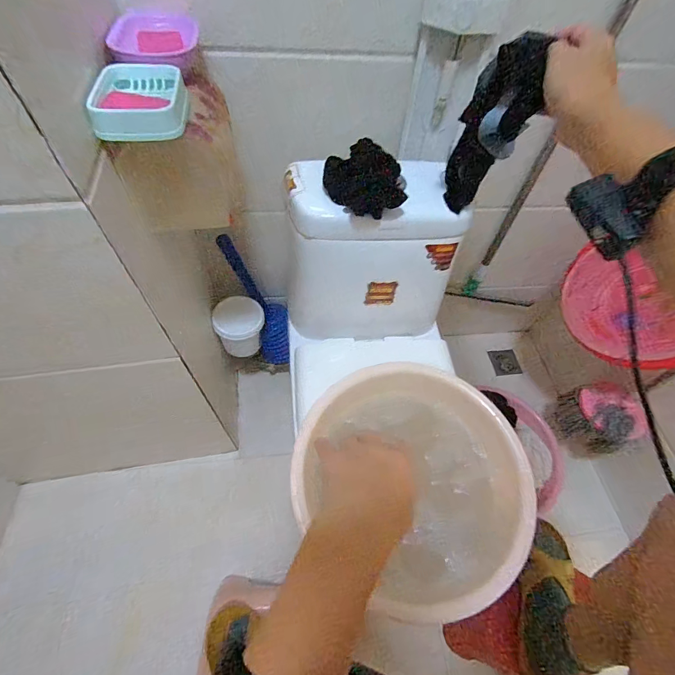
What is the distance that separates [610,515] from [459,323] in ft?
2.37

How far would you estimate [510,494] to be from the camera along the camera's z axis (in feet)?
1.75

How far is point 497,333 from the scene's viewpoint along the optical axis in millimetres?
1325

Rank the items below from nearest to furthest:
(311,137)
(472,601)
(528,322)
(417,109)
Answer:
(472,601) < (417,109) < (311,137) < (528,322)

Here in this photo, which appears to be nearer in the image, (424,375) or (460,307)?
(424,375)

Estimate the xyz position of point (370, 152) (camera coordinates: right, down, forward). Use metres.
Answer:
(0.053, -0.303, 0.578)

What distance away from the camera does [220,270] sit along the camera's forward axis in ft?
2.81

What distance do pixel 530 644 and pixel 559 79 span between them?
3.345 feet

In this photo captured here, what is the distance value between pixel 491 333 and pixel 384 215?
3.022 feet

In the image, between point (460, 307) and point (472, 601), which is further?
point (460, 307)

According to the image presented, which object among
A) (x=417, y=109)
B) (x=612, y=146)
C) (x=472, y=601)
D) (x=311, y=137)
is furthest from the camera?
(x=311, y=137)

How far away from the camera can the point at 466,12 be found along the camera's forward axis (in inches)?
20.14

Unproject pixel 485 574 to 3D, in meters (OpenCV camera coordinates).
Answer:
(0.207, 0.332, 0.494)

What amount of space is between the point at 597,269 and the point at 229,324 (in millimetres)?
877

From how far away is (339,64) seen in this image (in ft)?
2.07

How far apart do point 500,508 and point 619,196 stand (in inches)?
17.45

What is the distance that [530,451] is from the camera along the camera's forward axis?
1.04 meters

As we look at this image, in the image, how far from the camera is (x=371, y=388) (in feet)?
2.00

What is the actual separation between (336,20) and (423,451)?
733 millimetres

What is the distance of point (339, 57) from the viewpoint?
62.3 cm

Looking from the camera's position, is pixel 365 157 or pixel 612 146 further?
pixel 365 157

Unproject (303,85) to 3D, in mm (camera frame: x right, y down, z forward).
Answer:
(-64, -468, 659)

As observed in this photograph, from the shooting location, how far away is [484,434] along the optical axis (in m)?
0.58
